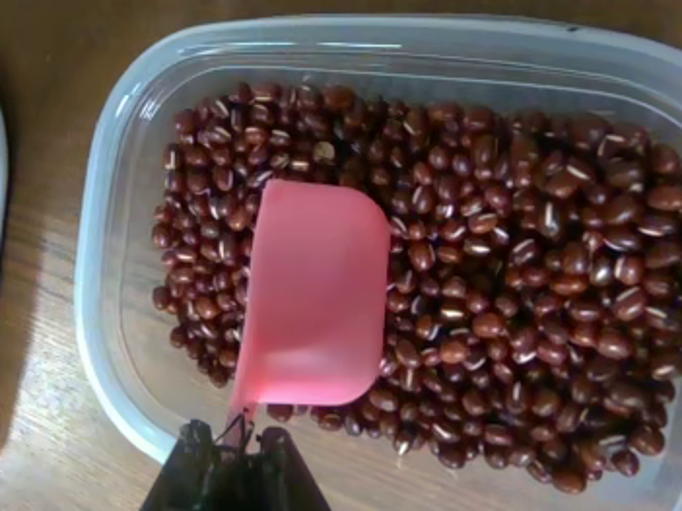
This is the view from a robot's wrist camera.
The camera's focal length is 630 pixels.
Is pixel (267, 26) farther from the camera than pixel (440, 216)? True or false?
False.
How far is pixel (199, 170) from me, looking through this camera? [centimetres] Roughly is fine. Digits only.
18
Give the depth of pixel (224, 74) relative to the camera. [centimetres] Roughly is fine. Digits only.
16
